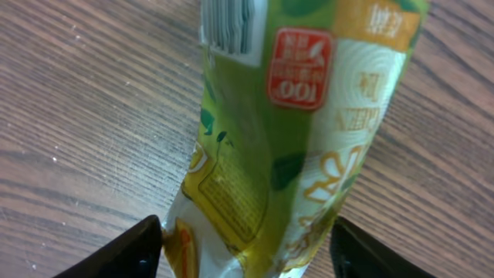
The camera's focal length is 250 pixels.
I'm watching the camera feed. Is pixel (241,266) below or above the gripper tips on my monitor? Below
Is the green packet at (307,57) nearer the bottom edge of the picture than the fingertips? No
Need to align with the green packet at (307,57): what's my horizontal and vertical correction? Right: 14 mm, up: 65 mm
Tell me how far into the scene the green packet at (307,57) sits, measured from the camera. 53 mm
